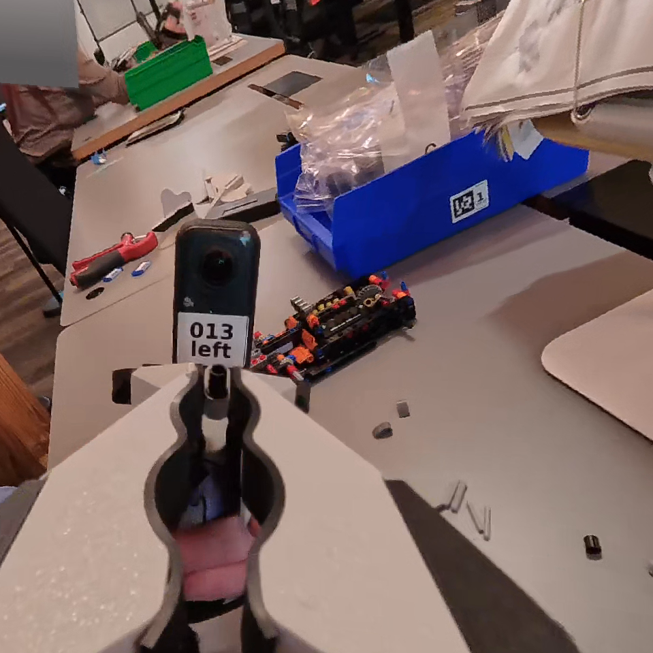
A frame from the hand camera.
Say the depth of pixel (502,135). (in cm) 48.3 centimeters
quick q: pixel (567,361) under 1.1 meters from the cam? yes
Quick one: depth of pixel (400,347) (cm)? 53.1 centimeters
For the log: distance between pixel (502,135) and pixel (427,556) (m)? 0.448 meters
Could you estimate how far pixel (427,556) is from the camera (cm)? 8.0 centimeters
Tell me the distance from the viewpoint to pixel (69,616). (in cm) 5.9 centimeters
